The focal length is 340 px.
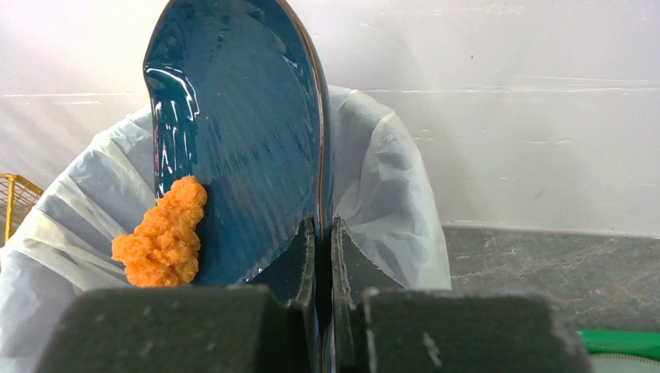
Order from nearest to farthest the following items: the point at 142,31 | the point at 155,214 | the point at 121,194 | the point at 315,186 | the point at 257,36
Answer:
the point at 315,186 → the point at 257,36 → the point at 155,214 → the point at 121,194 → the point at 142,31

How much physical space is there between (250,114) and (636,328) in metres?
0.480

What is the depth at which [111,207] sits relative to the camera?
250 millimetres

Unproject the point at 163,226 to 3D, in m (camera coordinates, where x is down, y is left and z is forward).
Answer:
(0.021, 0.088, 0.179)

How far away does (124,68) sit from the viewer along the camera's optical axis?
316mm

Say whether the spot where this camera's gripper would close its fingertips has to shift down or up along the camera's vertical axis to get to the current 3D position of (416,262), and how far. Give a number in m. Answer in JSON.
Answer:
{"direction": "down", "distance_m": 0.019}

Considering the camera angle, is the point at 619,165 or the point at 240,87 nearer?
the point at 240,87

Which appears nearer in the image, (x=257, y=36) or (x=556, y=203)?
(x=257, y=36)

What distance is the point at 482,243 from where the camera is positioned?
454mm

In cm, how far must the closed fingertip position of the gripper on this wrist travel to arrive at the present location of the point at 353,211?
9.0

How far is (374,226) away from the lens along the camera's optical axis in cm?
19.3

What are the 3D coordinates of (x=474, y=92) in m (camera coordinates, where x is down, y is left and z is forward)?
(-0.081, -0.126, 0.289)

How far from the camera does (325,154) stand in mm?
119

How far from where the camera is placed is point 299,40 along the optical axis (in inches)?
5.26

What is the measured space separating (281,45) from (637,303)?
0.495 m

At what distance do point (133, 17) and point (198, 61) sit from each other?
0.141 m

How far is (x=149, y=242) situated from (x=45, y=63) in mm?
279

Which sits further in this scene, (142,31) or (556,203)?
(556,203)

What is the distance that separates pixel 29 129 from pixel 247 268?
16.55 inches

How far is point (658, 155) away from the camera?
319mm

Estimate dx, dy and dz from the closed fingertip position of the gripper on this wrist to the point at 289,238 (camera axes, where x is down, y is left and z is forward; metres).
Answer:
(0.007, 0.017, 0.009)

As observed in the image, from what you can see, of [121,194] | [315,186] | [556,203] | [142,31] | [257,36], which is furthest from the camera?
[556,203]

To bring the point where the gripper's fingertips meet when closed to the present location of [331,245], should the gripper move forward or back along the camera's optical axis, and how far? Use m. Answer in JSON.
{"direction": "back", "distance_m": 0.041}

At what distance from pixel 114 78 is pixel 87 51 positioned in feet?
0.098

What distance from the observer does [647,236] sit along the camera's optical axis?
0.433 meters

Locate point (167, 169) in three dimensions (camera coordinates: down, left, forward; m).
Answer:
(-0.011, 0.102, 0.212)

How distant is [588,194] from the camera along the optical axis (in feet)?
1.254
